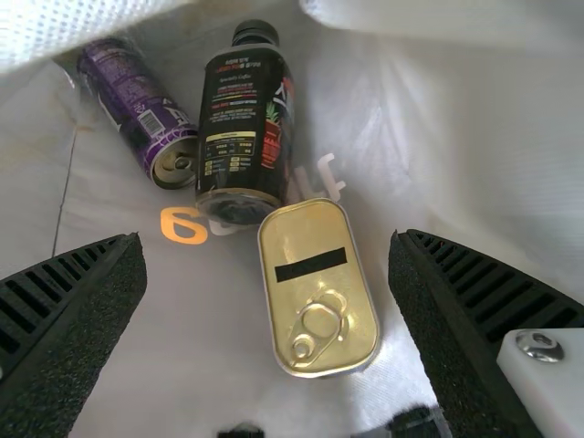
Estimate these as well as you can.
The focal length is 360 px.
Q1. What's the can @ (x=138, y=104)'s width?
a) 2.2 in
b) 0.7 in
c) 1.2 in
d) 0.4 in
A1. a) 2.2 in

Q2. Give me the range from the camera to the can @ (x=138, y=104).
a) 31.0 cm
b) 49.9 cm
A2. a) 31.0 cm

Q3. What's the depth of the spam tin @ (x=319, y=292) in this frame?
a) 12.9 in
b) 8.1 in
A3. b) 8.1 in

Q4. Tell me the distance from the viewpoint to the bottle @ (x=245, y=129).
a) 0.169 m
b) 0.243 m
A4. b) 0.243 m

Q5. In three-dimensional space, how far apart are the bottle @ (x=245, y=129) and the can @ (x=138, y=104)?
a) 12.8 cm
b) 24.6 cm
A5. a) 12.8 cm

